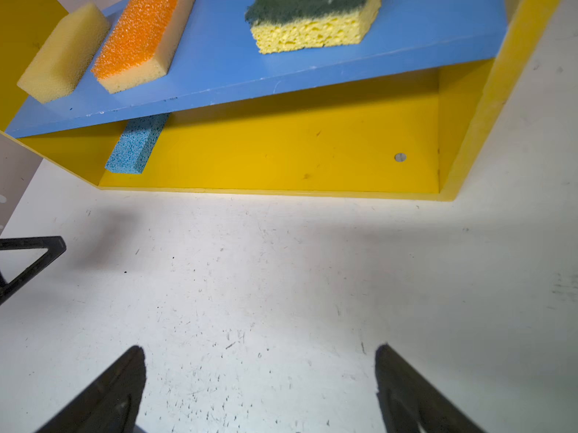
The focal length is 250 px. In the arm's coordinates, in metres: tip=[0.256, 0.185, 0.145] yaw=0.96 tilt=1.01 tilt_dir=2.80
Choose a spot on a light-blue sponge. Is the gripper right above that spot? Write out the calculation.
Light-blue sponge: at (133, 150)
Spot straight below the gripper: (323, 360)
Offset right in the image: about -0.268 m
Offset up in the image: about 0.274 m
Image right, in the arm's axes = (cos(yaw), sin(yaw)) = (cos(0.96), sin(0.96)) = (0.574, 0.819)
Image up, in the arm's axes = (-sin(yaw), cos(yaw)) = (-0.819, 0.574)
Move = offset right * image right + offset up * image up = -0.268 * (0.574, 0.819) + 0.274 * (-0.819, 0.574) = (-0.378, -0.062) m
Target = tip + move = (0.256, 0.185) + (-0.378, -0.062) = (-0.122, 0.123) m
Length of the move = sqrt((-0.378)^2 + (-0.062)^2) = 0.383 m
Lined up (within 0.02 m)? 0.383 >= 0.02, so no
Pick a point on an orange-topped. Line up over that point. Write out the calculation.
Orange-topped: at (137, 52)
Spot straight below the gripper: (323, 360)
Offset right in the image: about -0.093 m
Offset up in the image: about 0.194 m
Image right, in the arm's axes = (cos(yaw), sin(yaw)) = (cos(0.96), sin(0.96)) = (0.574, 0.819)
Image up, in the arm's axes = (-sin(yaw), cos(yaw)) = (-0.819, 0.574)
Move = offset right * image right + offset up * image up = -0.093 * (0.574, 0.819) + 0.194 * (-0.819, 0.574) = (-0.212, 0.035) m
Target = tip + move = (0.256, 0.185) + (-0.212, 0.035) = (0.044, 0.220) m
Length of the move = sqrt((-0.212)^2 + 0.035^2) = 0.215 m
Already lined up (within 0.02 m)? 0.215 >= 0.02, so no
